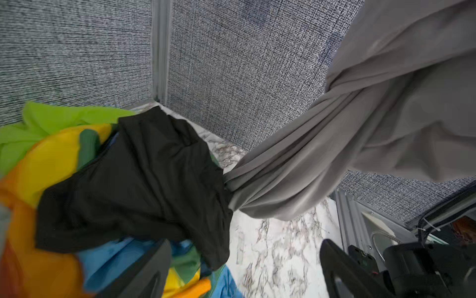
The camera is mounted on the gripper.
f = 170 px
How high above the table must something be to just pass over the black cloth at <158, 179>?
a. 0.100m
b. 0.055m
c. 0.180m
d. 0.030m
c
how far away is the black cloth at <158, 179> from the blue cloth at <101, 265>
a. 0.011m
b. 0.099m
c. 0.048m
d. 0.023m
b
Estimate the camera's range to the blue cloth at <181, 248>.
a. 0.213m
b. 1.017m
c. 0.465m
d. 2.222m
a
